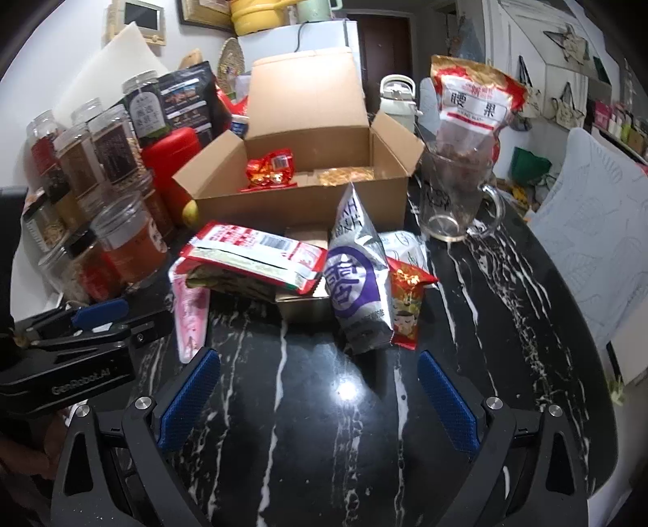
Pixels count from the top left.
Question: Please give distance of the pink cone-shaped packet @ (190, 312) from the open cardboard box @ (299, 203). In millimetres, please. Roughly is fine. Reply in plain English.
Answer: Roughly 160 millimetres in a straight line.

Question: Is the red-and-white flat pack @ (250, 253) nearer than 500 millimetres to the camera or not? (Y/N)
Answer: Y.

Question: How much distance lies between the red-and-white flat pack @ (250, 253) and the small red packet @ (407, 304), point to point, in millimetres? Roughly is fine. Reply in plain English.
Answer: About 139 millimetres.

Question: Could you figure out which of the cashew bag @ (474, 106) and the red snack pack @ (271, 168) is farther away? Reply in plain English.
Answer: My answer is the red snack pack.

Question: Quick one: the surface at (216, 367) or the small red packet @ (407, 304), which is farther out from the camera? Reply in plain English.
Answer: The small red packet @ (407, 304) is the more distant one.

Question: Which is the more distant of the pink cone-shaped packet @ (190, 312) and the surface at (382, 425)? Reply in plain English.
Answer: That's the pink cone-shaped packet @ (190, 312).

